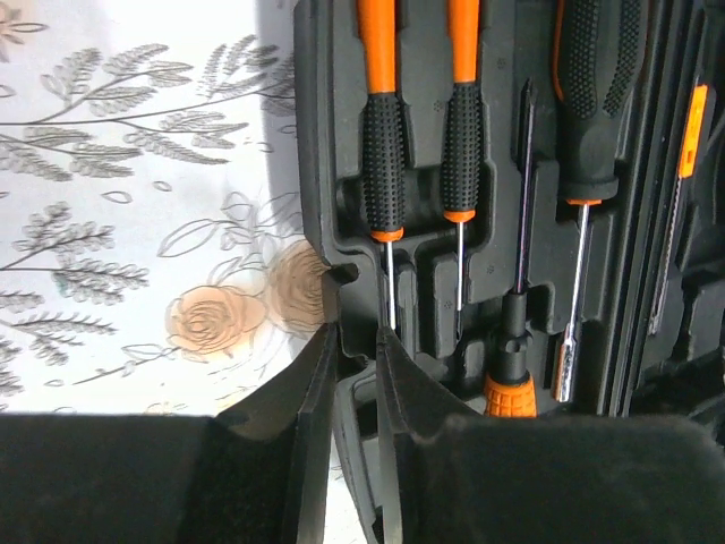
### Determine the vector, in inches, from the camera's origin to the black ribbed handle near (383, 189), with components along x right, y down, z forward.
(0.2, -1.1, 5.5)

